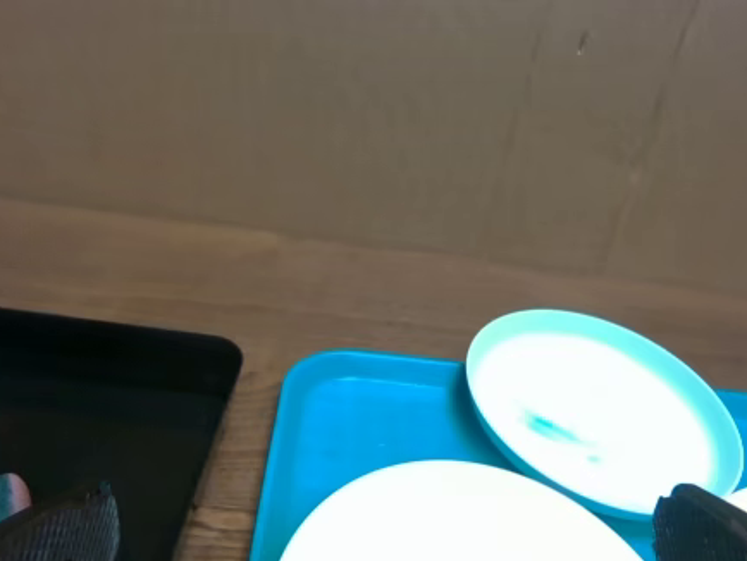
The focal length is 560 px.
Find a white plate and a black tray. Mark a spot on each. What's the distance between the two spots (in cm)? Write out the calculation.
White plate: pixel (446, 541), depth ≈ 29.2 cm
Black tray: pixel (64, 401), depth ≈ 33.3 cm
Difference across the image ≈ 23.4 cm
Depth difference = 33.3 − 29.2 = 4.1 cm
Straight-line distance = √(difference across the image² + depth difference²) = √(23.4² + 4.1²) = 23.8 cm
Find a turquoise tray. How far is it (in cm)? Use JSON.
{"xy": [377, 410], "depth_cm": 37.5}
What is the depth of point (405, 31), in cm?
52.2
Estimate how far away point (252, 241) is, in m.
0.571
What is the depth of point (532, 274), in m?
0.617
